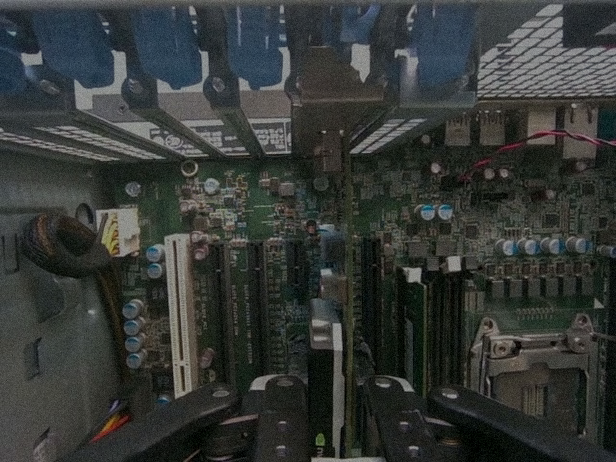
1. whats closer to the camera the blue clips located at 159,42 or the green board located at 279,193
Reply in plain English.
That's the blue clips.
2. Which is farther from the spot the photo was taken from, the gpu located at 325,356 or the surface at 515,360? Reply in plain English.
The surface at 515,360 is the more distant one.
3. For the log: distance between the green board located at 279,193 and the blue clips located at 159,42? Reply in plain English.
It comes to 12.8 cm.
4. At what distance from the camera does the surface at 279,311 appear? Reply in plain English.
About 20.9 cm from the camera.
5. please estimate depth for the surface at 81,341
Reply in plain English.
Its depth is about 17.9 cm.
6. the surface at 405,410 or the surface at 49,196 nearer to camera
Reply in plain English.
The surface at 405,410 is nearer the lens.
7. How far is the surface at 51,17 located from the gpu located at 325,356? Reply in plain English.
It comes to 11.3 cm.
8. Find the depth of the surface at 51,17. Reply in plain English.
The depth is 7.6 cm.
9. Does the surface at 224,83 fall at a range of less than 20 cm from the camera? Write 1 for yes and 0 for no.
1
